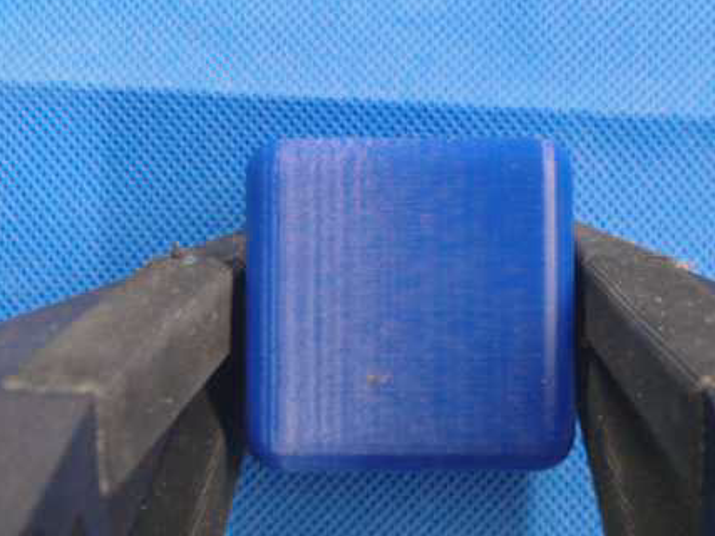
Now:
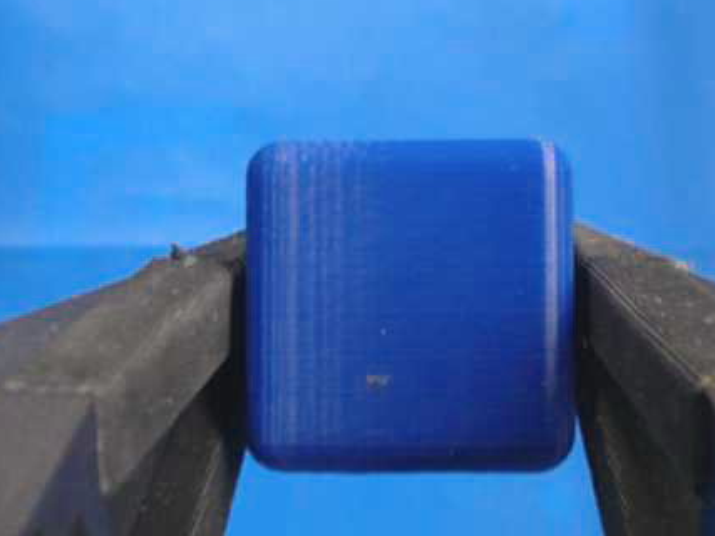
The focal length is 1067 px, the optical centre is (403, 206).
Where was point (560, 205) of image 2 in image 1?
moved
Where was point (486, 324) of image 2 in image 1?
moved
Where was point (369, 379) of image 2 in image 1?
moved
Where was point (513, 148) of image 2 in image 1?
moved
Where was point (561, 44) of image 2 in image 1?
out of view
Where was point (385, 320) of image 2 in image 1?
moved
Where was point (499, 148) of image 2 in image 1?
moved
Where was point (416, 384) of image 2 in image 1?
moved
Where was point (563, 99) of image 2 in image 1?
out of view
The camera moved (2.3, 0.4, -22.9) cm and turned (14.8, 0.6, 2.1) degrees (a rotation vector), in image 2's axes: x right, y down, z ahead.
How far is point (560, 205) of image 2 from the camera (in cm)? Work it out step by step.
Same point in image 1: it moved, so can't triangulate
Depth by eye ≈ 13.8 cm
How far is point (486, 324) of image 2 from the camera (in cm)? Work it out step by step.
Same point in image 1: it moved, so can't triangulate
Depth by eye ≈ 13.6 cm
